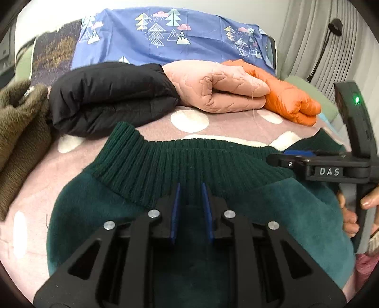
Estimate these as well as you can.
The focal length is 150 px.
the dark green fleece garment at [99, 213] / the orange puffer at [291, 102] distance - 39.4 cm
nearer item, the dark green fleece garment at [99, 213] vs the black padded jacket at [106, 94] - the dark green fleece garment
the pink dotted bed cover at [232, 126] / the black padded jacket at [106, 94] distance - 21.2 cm
